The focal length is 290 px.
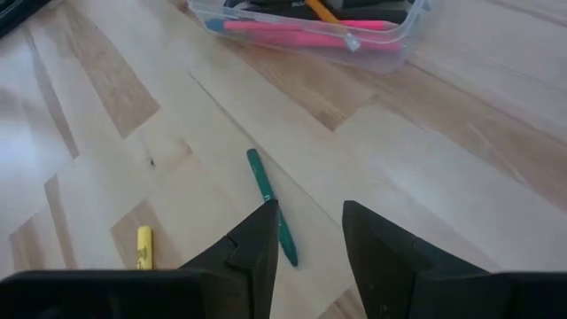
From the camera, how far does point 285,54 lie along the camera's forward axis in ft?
0.842

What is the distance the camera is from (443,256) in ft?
0.212

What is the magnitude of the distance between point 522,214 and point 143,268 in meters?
0.234

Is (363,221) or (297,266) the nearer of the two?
(363,221)

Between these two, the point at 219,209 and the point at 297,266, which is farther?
the point at 219,209

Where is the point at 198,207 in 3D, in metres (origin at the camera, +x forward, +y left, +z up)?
(0.213, 0.064, -0.034)

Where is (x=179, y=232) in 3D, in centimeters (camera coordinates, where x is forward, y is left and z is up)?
(20.8, 7.7, -5.1)

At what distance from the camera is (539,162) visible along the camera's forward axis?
0.159 m

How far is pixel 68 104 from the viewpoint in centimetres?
32.5

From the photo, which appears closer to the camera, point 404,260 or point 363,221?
point 404,260

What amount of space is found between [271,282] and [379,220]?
38mm

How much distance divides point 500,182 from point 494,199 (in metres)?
0.012

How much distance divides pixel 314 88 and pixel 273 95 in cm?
3.4

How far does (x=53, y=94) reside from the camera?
1.128ft

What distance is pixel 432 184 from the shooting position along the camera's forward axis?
17.1 cm

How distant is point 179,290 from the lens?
3.5 cm

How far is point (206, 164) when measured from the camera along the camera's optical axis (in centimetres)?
22.8

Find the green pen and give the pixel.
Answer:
[265, 195]
